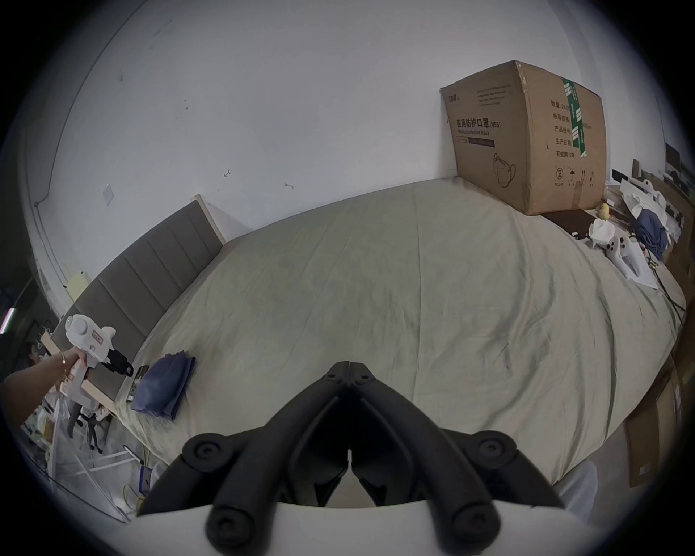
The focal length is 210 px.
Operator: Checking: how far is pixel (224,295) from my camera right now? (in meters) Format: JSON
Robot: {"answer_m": 0.611}
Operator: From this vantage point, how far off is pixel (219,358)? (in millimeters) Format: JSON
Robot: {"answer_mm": 387}
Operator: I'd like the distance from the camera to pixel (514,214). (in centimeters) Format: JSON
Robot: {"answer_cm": 49.4}
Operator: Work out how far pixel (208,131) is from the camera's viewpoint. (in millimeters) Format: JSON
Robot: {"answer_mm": 800}
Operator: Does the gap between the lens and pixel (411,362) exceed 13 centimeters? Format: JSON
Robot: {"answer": true}
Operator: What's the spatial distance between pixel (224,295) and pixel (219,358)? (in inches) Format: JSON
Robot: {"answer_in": 11.2}
